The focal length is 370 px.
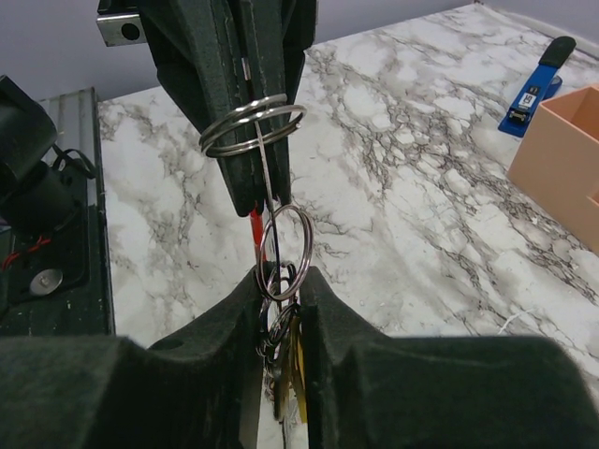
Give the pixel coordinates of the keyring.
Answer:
[254, 126]

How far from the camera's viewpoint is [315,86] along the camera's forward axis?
0.54 m

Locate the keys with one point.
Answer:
[283,373]

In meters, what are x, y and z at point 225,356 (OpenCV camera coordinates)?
(-0.013, 0.022, 0.061)

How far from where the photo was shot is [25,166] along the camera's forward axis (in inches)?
12.44

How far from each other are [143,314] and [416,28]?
2.071 feet

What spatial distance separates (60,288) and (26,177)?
10.6cm

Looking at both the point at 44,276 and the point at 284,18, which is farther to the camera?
the point at 44,276

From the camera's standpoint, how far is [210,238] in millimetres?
373

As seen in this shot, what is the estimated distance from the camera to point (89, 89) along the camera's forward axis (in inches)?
23.05

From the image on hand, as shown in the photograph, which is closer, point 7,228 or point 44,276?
point 44,276

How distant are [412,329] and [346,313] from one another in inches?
8.87

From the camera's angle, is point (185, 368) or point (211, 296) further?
point (211, 296)

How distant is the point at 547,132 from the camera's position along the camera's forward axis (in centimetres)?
33.0

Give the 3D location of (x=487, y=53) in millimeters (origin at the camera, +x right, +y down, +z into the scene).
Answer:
(290, -269, 568)

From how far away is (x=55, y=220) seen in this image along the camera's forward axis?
0.38m

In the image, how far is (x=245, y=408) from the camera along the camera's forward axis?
0.07 meters

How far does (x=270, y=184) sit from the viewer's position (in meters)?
0.09

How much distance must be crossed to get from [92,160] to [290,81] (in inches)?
16.89
